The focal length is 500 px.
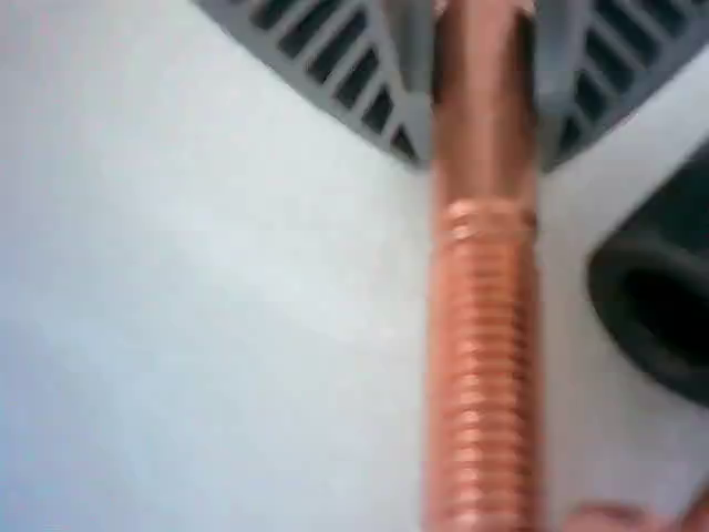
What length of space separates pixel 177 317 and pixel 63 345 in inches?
1.46

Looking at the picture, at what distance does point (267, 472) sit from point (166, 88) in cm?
14.1

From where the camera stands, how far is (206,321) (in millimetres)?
144

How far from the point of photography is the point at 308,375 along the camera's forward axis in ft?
0.520

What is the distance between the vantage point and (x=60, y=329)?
14.5 cm

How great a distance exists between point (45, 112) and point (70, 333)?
2.53 inches

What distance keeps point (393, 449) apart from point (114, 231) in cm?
12.1

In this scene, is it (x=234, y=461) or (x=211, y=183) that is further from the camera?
(x=234, y=461)

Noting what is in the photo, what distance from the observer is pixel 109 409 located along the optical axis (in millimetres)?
167

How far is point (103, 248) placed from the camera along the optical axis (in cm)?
12.9

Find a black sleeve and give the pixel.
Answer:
(653, 320)

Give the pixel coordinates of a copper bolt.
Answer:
(484, 333)

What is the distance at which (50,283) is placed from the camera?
0.135 meters

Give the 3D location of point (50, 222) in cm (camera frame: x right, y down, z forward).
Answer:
(-7.5, -1.1, 12.4)

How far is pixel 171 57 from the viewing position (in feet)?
0.362

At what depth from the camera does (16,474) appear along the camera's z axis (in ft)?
0.616

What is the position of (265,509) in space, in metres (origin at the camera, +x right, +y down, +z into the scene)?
(-0.036, 0.099, 0.204)
